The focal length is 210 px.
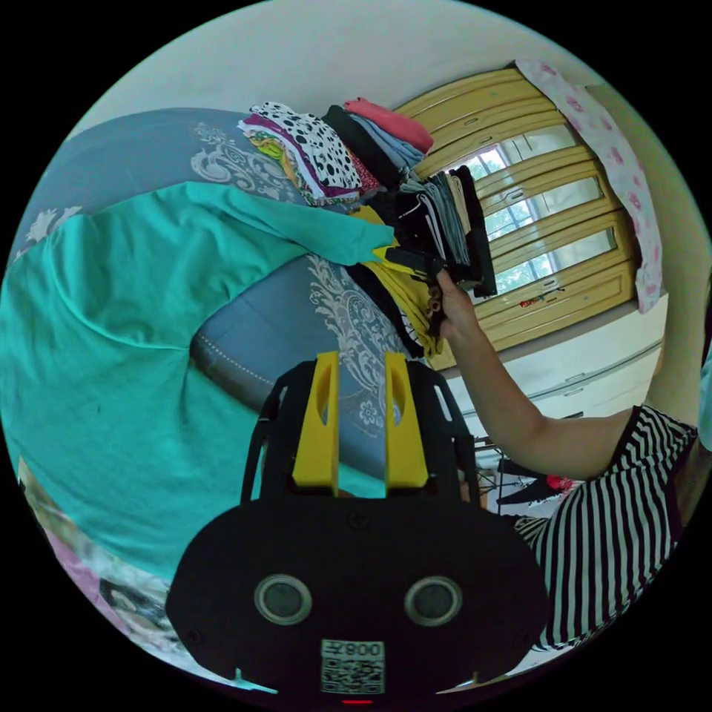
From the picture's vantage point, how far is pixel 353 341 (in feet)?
1.572

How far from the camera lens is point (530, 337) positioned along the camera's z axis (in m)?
1.676

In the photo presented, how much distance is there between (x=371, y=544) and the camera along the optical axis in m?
0.042

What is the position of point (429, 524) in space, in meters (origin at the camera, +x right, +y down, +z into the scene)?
(0.019, 0.044, 0.045)

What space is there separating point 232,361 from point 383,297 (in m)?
0.474

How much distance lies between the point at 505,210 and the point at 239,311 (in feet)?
6.410

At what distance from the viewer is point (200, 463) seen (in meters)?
0.161

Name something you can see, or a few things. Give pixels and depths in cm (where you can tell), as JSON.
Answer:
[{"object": "striped sleeve", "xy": [624, 512]}, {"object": "blue patterned bedspread", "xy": [297, 326], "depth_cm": 35.7}]

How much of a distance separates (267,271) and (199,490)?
33.4cm

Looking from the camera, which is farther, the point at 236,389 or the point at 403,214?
the point at 403,214

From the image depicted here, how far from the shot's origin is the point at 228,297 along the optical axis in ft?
0.853

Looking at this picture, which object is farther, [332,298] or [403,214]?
[403,214]

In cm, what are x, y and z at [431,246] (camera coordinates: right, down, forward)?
(34.3, -56.0, 88.0)

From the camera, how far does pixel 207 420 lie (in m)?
0.181

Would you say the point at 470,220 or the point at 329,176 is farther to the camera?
the point at 470,220

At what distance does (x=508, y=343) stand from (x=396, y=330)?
1.811 m

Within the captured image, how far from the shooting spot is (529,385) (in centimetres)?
190.7

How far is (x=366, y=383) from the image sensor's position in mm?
471
